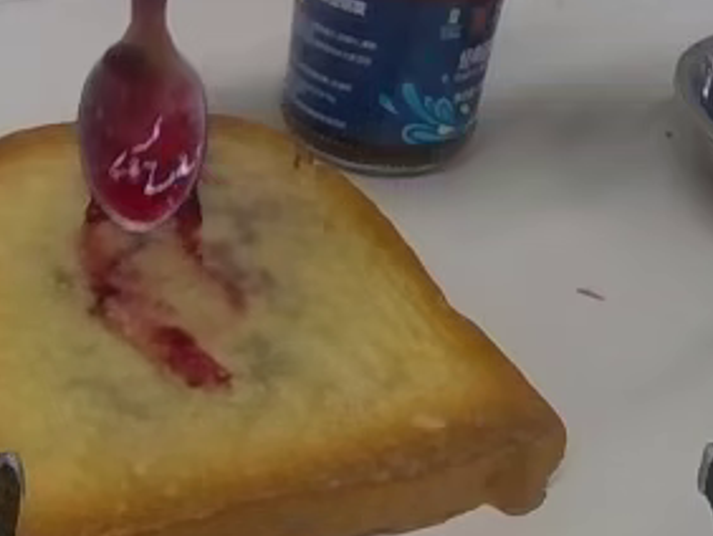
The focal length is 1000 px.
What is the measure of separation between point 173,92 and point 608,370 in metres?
0.117

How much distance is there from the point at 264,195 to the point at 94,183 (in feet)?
0.141

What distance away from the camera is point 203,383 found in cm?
18.2

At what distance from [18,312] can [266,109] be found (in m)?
0.149

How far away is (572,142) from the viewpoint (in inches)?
13.05

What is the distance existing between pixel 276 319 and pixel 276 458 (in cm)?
3.8

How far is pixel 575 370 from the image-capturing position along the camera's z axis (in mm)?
234

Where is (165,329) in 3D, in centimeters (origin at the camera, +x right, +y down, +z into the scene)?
(-3.7, 1.2, 19.3)

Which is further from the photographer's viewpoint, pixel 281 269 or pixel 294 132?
pixel 294 132

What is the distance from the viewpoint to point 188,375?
18.3cm

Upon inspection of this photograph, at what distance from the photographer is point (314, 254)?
222 mm

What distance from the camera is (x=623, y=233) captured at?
288 millimetres

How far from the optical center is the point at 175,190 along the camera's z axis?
0.218 meters

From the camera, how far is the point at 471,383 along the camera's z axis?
0.634 ft

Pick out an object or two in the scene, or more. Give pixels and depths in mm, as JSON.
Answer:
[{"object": "small shiny silver spoon", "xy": [145, 82], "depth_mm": 209}]

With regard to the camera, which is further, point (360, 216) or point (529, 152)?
point (529, 152)

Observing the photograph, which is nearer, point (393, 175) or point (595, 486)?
point (595, 486)

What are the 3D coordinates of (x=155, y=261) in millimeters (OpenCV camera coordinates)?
(-43, -1, 211)
